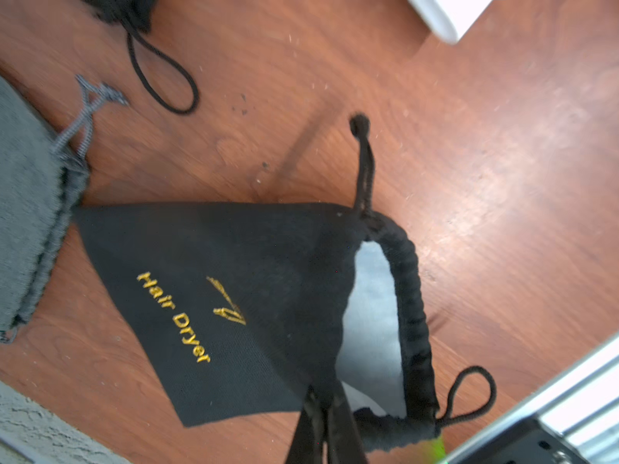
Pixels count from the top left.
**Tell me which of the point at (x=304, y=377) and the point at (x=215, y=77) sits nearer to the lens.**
The point at (x=304, y=377).

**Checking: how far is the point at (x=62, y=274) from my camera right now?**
0.249 m.

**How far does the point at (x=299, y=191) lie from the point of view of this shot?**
0.184 m.

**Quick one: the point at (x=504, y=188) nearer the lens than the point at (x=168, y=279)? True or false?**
True.

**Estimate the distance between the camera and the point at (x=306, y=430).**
0.068 m.

